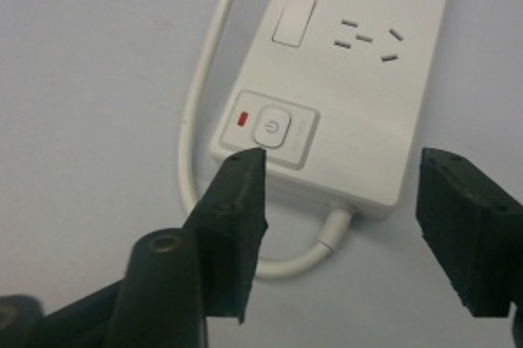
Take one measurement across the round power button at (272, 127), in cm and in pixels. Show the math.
True size ≈ 1.4 cm
Edges: (256, 121), (286, 132)
Apparent size = √((286 - 256)² + (132 - 121)²) = 32 px
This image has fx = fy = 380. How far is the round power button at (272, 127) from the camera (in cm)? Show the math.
Distance from the camera = focal length × true size / apparent size = 380 × 1.4 / 32 = 16.6 cm
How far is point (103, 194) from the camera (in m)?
0.181
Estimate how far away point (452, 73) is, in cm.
20.3
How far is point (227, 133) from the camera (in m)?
0.163
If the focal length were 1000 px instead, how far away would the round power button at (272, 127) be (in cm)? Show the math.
Distance from the camera = focal length × true size / apparent size = 1000 × 1.4 / 32 = 43.8 cm
